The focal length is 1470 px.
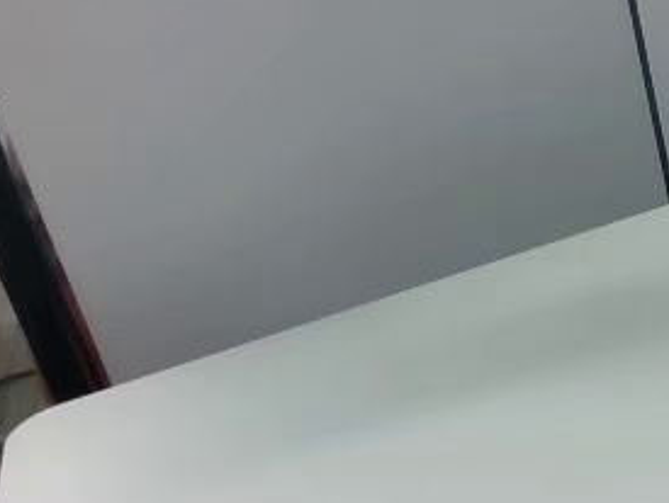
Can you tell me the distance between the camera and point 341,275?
0.974m

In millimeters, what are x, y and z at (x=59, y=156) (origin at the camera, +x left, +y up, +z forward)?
(167, 58, 928)

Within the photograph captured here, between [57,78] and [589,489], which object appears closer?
[589,489]

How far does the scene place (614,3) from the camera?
3.001 ft

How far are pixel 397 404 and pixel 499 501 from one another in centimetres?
11.2

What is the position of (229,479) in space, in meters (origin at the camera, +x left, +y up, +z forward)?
(0.049, -0.108, 0.698)

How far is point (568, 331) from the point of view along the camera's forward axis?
0.729m

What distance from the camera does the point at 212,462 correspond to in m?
0.718

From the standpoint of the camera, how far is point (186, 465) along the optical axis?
72.3 centimetres

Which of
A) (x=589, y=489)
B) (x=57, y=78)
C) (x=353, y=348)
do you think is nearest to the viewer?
(x=589, y=489)

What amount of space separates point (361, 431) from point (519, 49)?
325 mm

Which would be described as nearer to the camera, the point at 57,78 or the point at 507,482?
the point at 507,482

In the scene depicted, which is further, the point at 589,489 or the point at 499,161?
the point at 499,161

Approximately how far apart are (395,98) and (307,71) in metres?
0.057

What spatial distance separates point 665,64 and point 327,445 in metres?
0.381

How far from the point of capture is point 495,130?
94.4 centimetres

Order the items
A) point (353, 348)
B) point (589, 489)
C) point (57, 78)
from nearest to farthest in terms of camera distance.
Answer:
point (589, 489)
point (353, 348)
point (57, 78)

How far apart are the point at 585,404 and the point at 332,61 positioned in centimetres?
33.9

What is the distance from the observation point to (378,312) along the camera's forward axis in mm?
816

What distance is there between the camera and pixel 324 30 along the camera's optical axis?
911 millimetres

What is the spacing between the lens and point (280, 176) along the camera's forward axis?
94.4cm

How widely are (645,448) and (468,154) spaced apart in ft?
1.205

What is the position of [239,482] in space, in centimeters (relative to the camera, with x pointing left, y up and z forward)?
(4.4, -10.8, 69.3)
